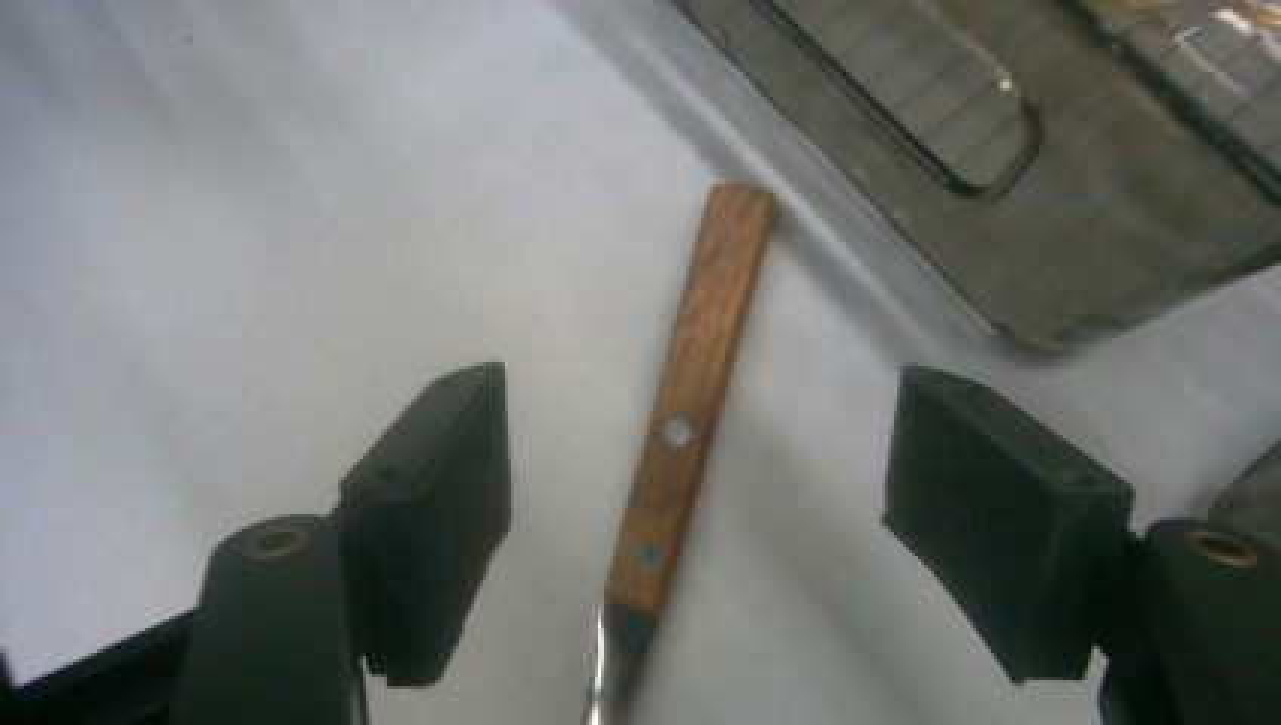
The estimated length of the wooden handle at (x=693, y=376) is 10 cm.
